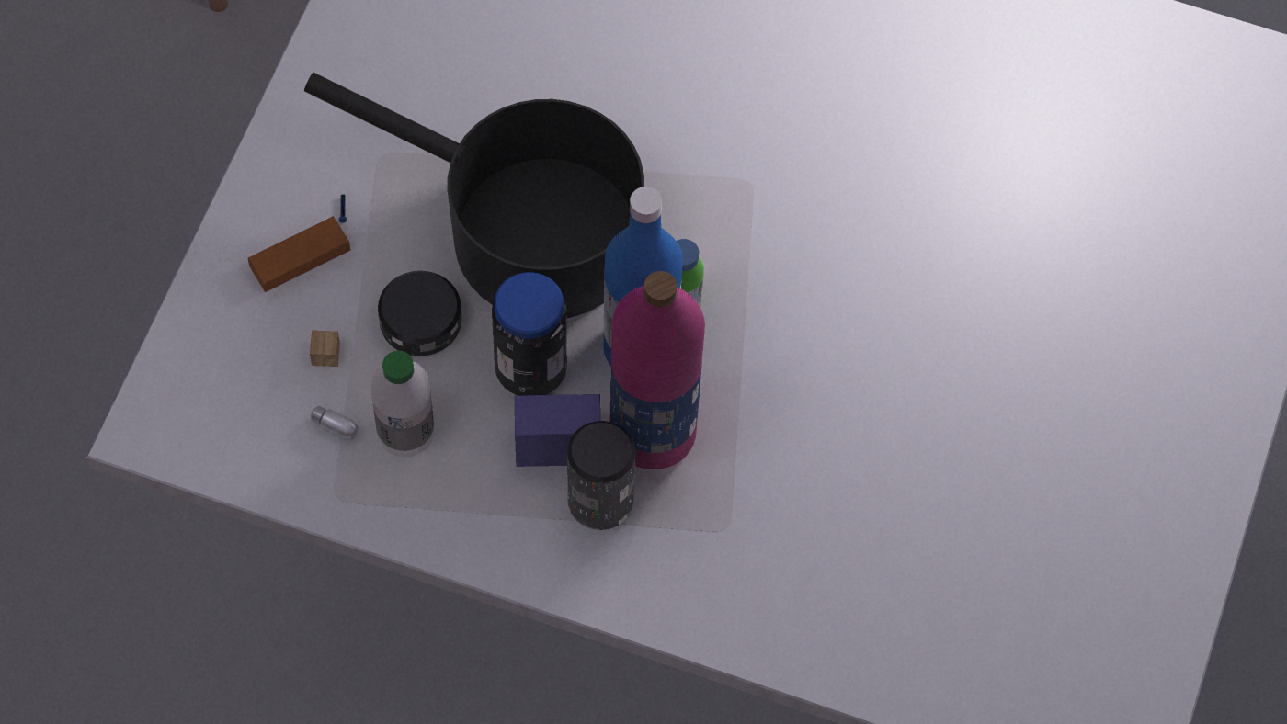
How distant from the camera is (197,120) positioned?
4299 millimetres

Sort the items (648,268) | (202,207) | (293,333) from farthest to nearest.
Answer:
(202,207)
(293,333)
(648,268)

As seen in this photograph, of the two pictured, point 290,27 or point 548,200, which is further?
point 290,27

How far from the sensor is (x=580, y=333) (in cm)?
312.1

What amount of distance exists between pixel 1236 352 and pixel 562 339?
703 mm

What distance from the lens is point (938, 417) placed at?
3086mm

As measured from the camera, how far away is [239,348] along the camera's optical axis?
3105 millimetres

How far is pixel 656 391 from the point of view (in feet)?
9.495

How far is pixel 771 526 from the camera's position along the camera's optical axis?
9.933ft

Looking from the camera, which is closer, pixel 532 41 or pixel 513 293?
pixel 513 293

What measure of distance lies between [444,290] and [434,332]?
1.91 inches

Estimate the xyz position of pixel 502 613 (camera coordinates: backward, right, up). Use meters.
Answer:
(-3.970, -0.185, -0.329)

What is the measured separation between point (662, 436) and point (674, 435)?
0.014 m

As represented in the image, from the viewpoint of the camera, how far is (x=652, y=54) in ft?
10.746

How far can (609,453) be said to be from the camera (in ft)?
9.598

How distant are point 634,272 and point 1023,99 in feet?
1.882

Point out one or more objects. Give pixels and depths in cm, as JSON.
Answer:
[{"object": "bottle", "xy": [403, 405], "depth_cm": 295.6}, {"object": "jar", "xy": [529, 334], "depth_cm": 296.2}]

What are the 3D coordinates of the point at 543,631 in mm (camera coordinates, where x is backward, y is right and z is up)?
(-3960, -130, -352)
